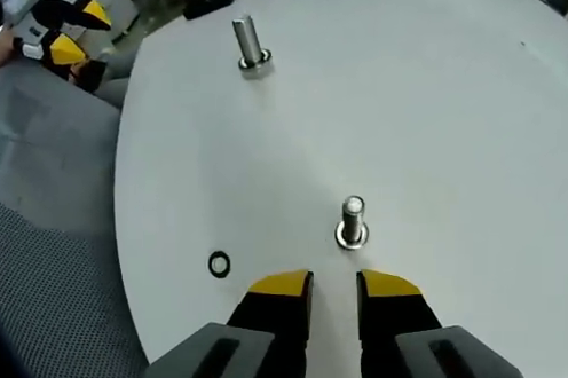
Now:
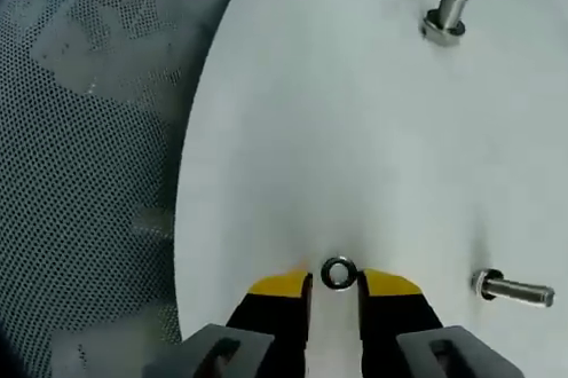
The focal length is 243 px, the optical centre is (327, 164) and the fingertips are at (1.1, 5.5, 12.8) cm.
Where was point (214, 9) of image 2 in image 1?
[111, 127]
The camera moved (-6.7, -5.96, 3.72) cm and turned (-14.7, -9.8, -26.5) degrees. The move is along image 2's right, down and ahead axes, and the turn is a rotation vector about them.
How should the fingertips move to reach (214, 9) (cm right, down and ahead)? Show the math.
Match in image 1: (111, 127)
Lens distortion: too large to triangulate
Depth by eye ≈ 19.2 cm
Right of the camera ≈ -11.6 cm
Down from the camera ≈ -15.9 cm
From the fingertips = (right, down, depth) − fingertips = (-11.6, -15.9, 19.2) − (1.1, 5.5, 12.8) = (-12.7, -21.4, 6.4) cm
If I closed now, would that point be between the fingertips? no
